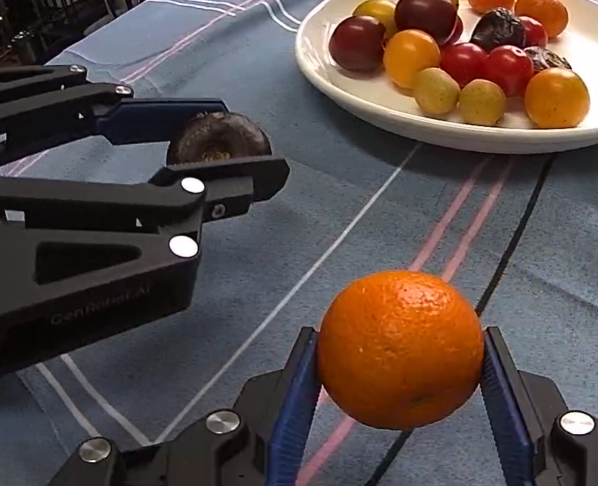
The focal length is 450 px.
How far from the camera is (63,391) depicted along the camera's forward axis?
18.0 cm

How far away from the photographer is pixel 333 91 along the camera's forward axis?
0.22 metres

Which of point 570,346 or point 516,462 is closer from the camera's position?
point 516,462

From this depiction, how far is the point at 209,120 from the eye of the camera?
0.556 ft

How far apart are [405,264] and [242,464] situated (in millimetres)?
134

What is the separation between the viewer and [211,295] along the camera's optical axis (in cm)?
19.9

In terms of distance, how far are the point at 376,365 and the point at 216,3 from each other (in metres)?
0.45

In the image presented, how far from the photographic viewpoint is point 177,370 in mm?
177

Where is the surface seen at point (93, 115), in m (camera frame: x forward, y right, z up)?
(0.150, -0.080, 0.046)

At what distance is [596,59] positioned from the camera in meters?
0.25

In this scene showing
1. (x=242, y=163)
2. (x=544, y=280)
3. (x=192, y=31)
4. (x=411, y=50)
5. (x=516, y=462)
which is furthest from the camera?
(x=192, y=31)

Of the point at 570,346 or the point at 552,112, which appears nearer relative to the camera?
the point at 570,346

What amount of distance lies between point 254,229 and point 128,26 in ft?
1.23

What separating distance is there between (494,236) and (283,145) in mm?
132

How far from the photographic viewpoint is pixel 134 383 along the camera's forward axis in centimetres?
17.7

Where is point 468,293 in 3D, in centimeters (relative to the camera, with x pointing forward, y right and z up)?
(17.5, 7.0, -2.2)

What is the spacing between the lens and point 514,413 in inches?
3.02

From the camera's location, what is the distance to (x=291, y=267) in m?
0.20

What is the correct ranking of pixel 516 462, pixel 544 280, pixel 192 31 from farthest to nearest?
pixel 192 31 → pixel 544 280 → pixel 516 462

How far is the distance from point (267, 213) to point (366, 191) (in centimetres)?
5.1

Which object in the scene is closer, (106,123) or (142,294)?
(142,294)

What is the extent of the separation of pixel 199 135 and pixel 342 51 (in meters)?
0.14

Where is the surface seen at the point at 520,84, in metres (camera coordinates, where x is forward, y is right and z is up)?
(0.213, 0.120, 0.089)
